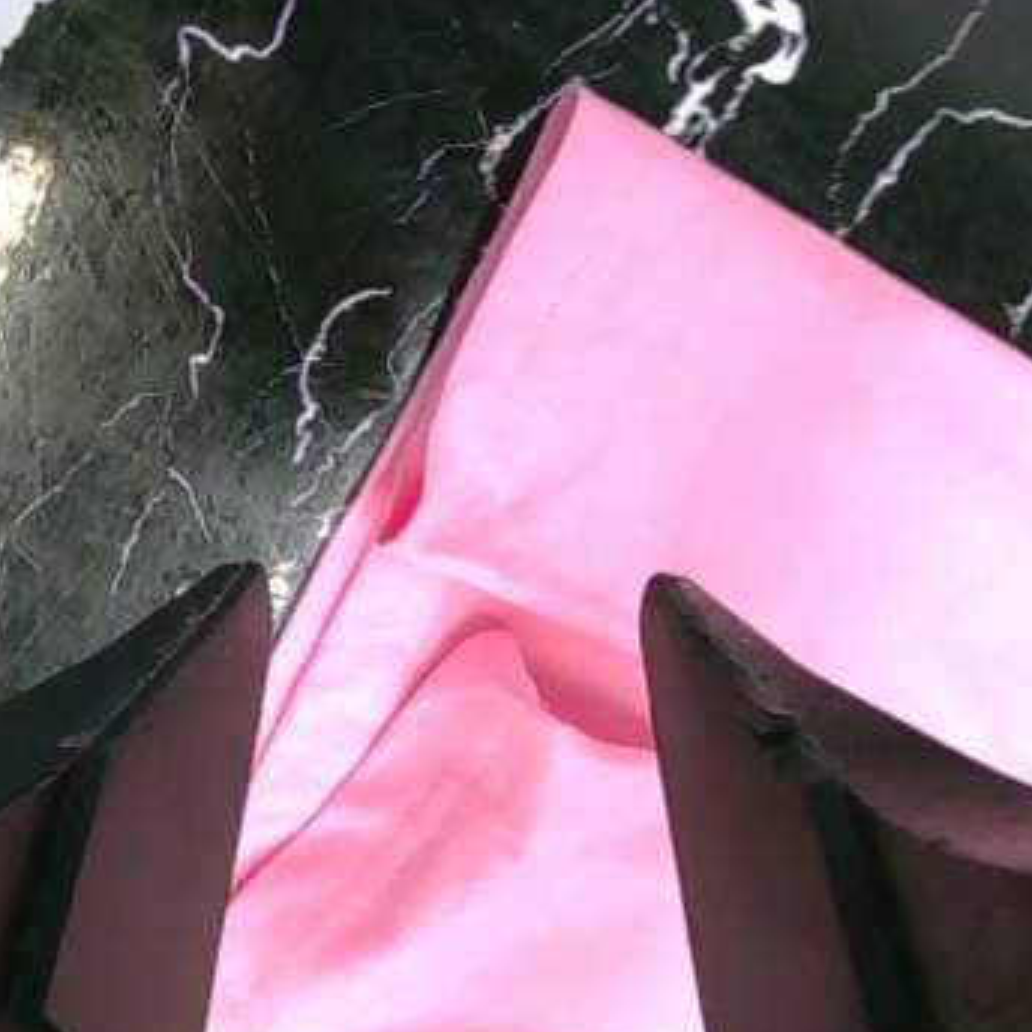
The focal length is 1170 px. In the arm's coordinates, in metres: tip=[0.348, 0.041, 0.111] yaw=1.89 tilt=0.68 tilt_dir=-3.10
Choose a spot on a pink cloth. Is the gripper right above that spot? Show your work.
Pink cloth: at (676, 385)
Where the gripper would land: (358, 447)
Offset right in the image ~ 0.068 m
Offset up in the image ~ 0.012 m
Image right, in the arm's axes = (cos(yaw), sin(yaw)) = (cos(1.89), sin(1.89)) = (-0.314, 0.949)
Image up, in the arm's axes = (-sin(yaw), cos(yaw)) = (-0.949, -0.314)
Move = offset right * image right + offset up * image up = 0.068 * (-0.314, 0.949) + 0.012 * (-0.949, -0.314) = (-0.033, 0.061) m
New position = tip + move = (0.348, 0.041) + (-0.033, 0.061) = (0.315, 0.102) m
Distance to move = sqrt((-0.033)**2 + 0.061**2) = 0.069 m
Lined up (within 0.02 m)? 0.069 >= 0.02, so no
